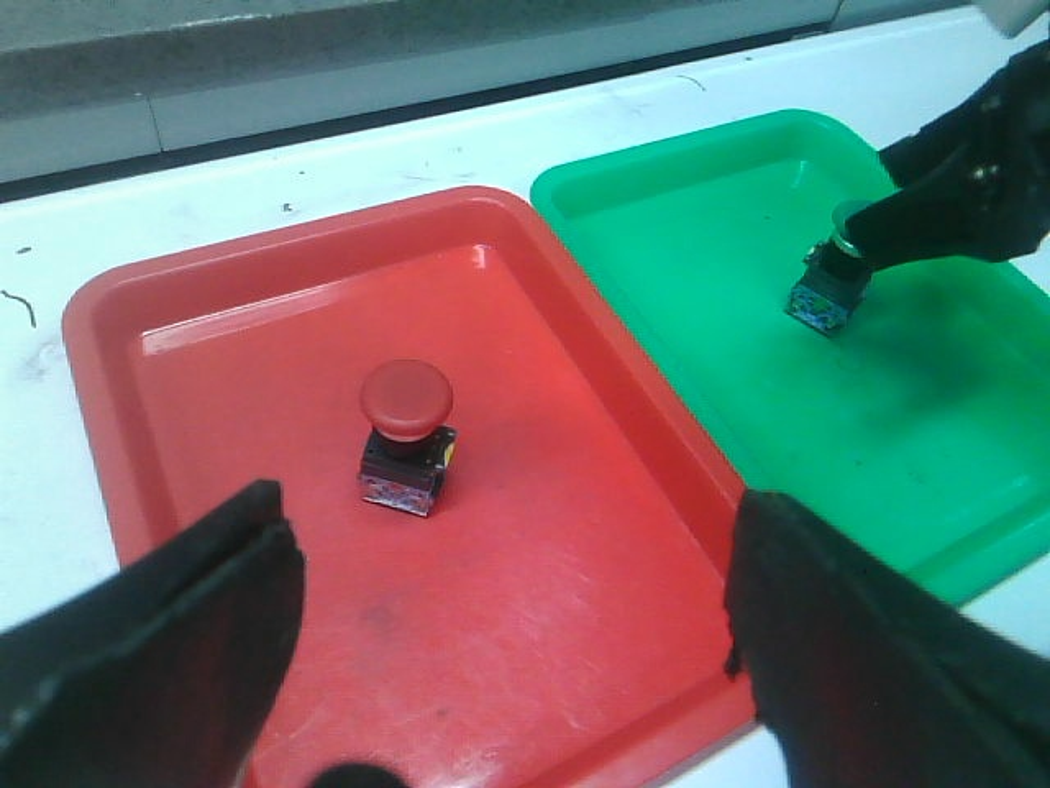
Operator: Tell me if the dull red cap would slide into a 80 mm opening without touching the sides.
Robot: yes
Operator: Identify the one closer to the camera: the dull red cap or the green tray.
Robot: the dull red cap
